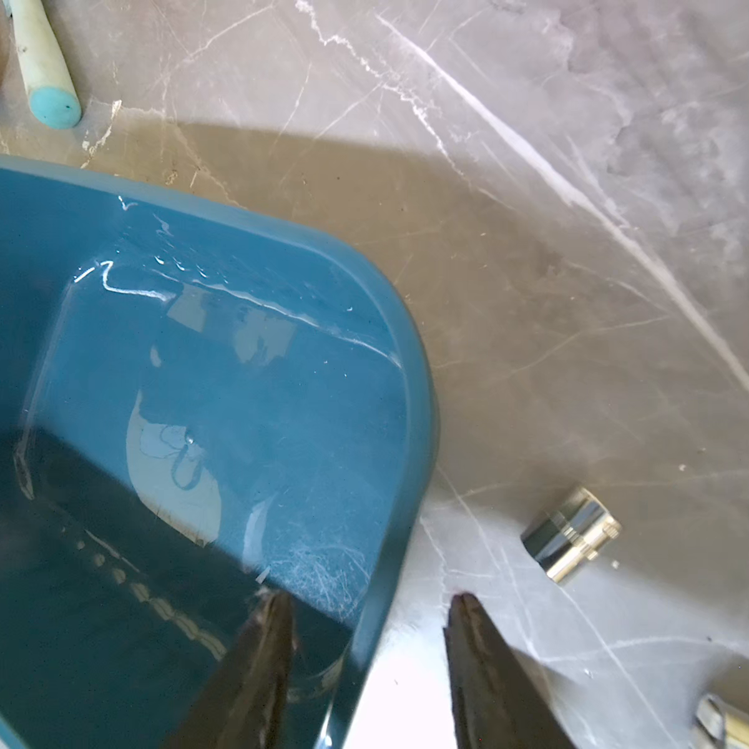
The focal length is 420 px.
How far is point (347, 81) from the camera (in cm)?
19.0
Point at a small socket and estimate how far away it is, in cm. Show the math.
Pixel: (567, 539)
Edges: (539, 564), (603, 506)
Size in the image = √((603 - 539)² + (564 - 506)²) = 86 px
True size ≈ 2.5 cm
Distance from the camera = focal length · true size / size in the image = 420 · 2.5 / 86 = 12.2 cm
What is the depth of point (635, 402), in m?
0.136
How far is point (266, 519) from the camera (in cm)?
17.5
